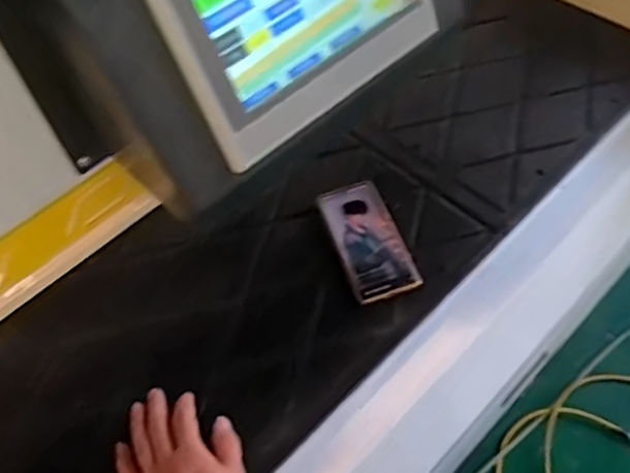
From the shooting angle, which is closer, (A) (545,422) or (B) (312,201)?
(B) (312,201)

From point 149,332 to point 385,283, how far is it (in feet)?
0.925

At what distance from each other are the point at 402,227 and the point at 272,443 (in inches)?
11.87

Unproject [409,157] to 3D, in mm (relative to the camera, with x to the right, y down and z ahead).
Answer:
(130, -108, 823)

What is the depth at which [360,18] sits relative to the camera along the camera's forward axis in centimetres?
42.3

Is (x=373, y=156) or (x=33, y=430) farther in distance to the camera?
(x=373, y=156)

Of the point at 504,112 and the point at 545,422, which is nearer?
the point at 504,112

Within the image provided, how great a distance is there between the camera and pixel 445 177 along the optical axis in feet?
2.614

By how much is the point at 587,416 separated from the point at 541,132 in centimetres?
91.2

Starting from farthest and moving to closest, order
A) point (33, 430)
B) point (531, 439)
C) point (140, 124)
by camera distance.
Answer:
point (531, 439)
point (33, 430)
point (140, 124)

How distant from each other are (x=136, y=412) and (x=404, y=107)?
0.554m

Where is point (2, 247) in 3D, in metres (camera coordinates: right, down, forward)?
(-0.239, 0.008, 0.459)

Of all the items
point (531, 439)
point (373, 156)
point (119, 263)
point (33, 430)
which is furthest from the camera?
point (531, 439)

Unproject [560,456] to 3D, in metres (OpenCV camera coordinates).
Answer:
(0.574, 0.516, 1.402)

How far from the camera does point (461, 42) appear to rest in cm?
88.8

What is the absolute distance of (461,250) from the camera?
736 mm

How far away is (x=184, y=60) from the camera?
1.156 feet

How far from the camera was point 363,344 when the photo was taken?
675mm

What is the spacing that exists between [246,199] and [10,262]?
0.350 metres

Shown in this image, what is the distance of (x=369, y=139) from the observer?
0.840m

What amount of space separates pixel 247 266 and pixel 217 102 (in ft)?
1.217

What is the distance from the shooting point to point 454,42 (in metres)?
0.888

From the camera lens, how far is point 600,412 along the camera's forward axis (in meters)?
1.450
